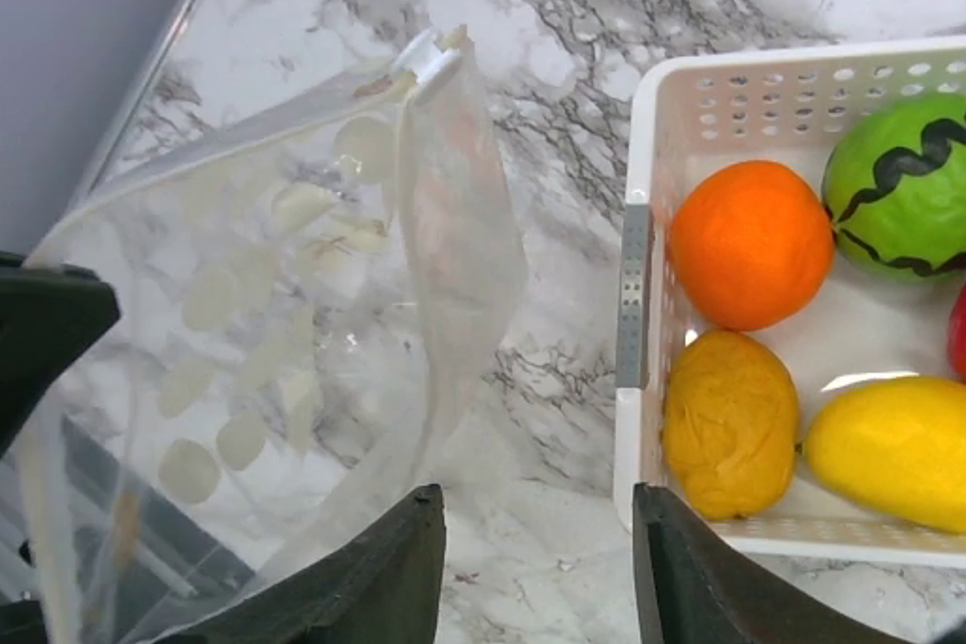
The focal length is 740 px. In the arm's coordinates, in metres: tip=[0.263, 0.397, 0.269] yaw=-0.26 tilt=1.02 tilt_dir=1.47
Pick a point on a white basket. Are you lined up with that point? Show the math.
White basket: at (708, 112)
Where the gripper would land, going straight down: (680, 503)
Offset right in the picture ≈ 0.026 m
Offset up in the picture ≈ 0.185 m
Picture right, in the arm's axes = (cos(yaw), sin(yaw)) = (cos(-0.26), sin(-0.26)) = (0.966, -0.257)
Picture up, in the arm's axes = (-sin(yaw), cos(yaw)) = (0.257, 0.966)
Move = offset right × picture right + offset up × picture up = 0.026 × (0.966, -0.257) + 0.185 × (0.257, 0.966) = (0.073, 0.172) m
Goal = tip + move = (0.263, 0.397) + (0.073, 0.172) = (0.336, 0.569) m
Length of the move = √(0.073² + 0.172²) = 0.187 m
Lined up (within 0.02 m)? 0.187 ≥ 0.02, so no
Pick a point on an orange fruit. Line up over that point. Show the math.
Orange fruit: at (750, 234)
Where the gripper would land, going straight down: (680, 503)
Offset right in the picture ≈ 0.043 m
Offset up in the picture ≈ 0.111 m
Picture right, in the arm's axes = (cos(yaw), sin(yaw)) = (cos(-0.26), sin(-0.26)) = (0.966, -0.257)
Picture up, in the arm's axes = (-sin(yaw), cos(yaw)) = (0.257, 0.966)
Move = offset right × picture right + offset up × picture up = 0.043 × (0.966, -0.257) + 0.111 × (0.257, 0.966) = (0.070, 0.096) m
Goal = tip + move = (0.263, 0.397) + (0.070, 0.096) = (0.333, 0.493) m
Length of the move = √(0.070² + 0.096²) = 0.119 m
Lined up to begin with (within 0.02 m)? 0.119 ≥ 0.02, so no
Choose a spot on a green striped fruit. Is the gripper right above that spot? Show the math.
Green striped fruit: at (923, 181)
Where the gripper would land, going straight down: (680, 503)
Offset right in the picture ≈ 0.111 m
Offset up in the picture ≈ 0.126 m
Picture right, in the arm's axes = (cos(yaw), sin(yaw)) = (cos(-0.26), sin(-0.26)) = (0.966, -0.257)
Picture up, in the arm's axes = (-sin(yaw), cos(yaw)) = (0.257, 0.966)
Move = offset right × picture right + offset up × picture up = 0.111 × (0.966, -0.257) + 0.126 × (0.257, 0.966) = (0.140, 0.093) m
Goal = tip + move = (0.263, 0.397) + (0.140, 0.093) = (0.403, 0.490) m
Length of the move = √(0.140² + 0.093²) = 0.168 m
Lined up (within 0.02 m)? 0.168 ≥ 0.02, so no
